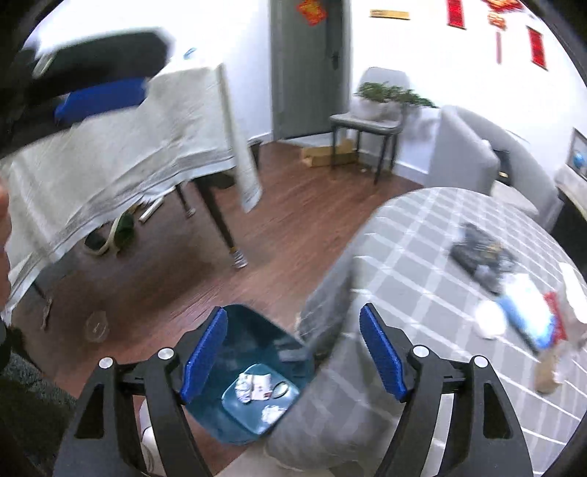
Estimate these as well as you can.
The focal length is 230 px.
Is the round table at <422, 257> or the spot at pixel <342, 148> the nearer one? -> The round table at <422, 257>.
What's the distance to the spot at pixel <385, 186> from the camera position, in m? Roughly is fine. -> 1.42 meters.
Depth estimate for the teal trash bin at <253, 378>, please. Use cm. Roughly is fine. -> 54 centimeters.
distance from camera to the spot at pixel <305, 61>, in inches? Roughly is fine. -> 71 inches.
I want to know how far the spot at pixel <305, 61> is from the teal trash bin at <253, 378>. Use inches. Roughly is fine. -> 105 inches.
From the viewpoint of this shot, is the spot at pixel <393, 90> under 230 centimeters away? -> Yes.
